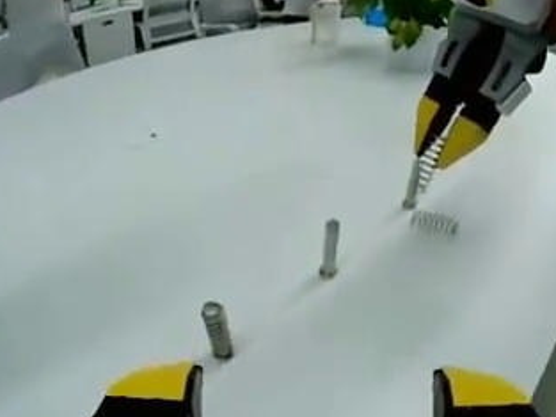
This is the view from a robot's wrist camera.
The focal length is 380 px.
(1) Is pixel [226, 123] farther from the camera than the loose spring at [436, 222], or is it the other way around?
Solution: Pixel [226, 123]
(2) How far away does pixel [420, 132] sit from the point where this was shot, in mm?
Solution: Approximately 281 mm
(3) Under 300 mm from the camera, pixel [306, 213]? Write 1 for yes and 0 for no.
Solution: 0
